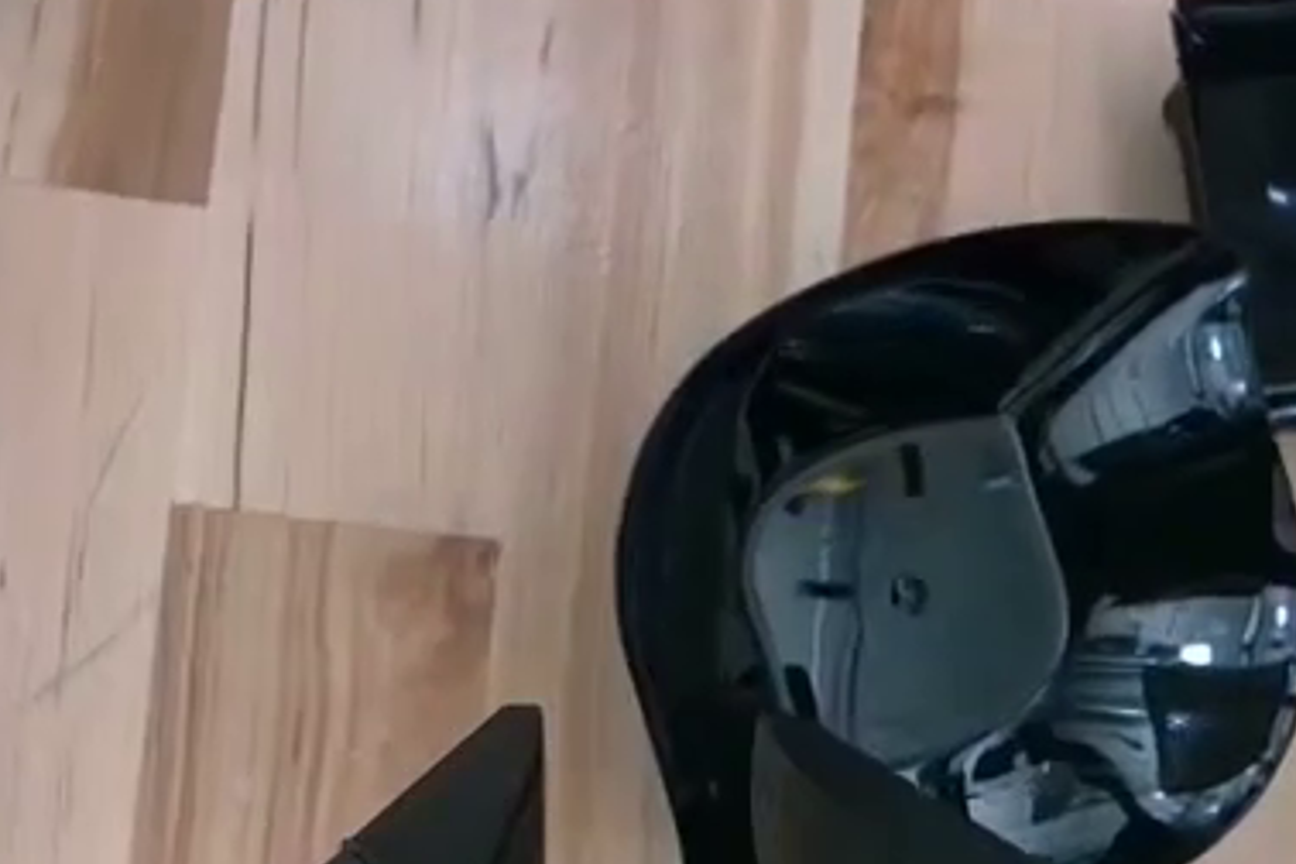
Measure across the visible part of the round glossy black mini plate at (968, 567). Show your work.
Actual size ~ 8.8 cm
Opposite edges: (629, 665), (1294, 513)
Apparent size = sqrt((1294 - 629)**2 + (665 - 513)**2) = 682 px
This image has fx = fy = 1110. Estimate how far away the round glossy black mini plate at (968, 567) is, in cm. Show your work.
Depth = focal length * actual size / apparent size = 1110 * 8.8 / 682 = 14.3 cm
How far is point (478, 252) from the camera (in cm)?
15.8
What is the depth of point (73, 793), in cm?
14.8
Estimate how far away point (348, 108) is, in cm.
15.6
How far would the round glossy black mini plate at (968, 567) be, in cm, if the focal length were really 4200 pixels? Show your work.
Depth = focal length * actual size / apparent size = 4200 * 8.8 / 682 = 54.2 cm
